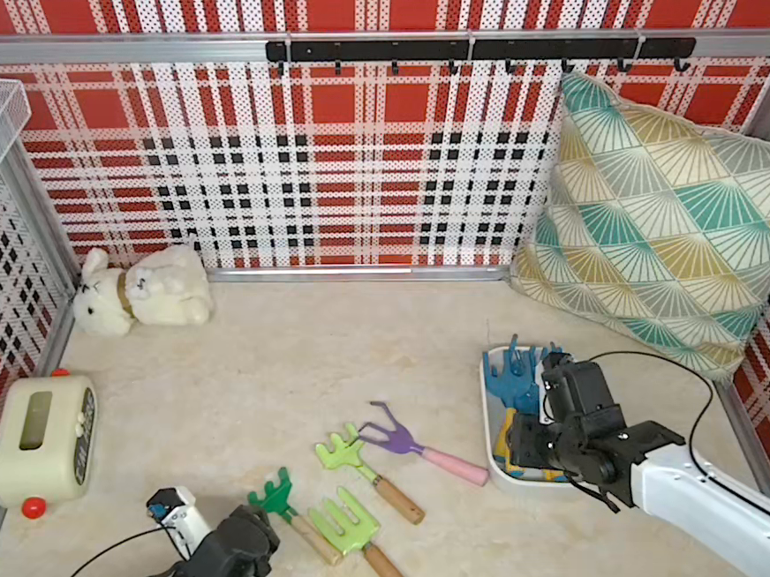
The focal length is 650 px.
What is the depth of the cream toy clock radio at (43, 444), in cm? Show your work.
Endpoints: (43, 374), (43, 513)
Physical span ~ 20.7 cm
Span in pixels = 513 - 374 = 139 px
Depth = focal length * physical span / span in pixels = 650 * 20.7 / 139 = 96.8 cm
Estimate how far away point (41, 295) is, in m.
1.196
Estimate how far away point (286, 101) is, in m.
1.009
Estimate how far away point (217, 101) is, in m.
1.008
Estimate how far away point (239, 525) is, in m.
0.671
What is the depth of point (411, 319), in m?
1.184
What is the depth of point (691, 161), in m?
0.891
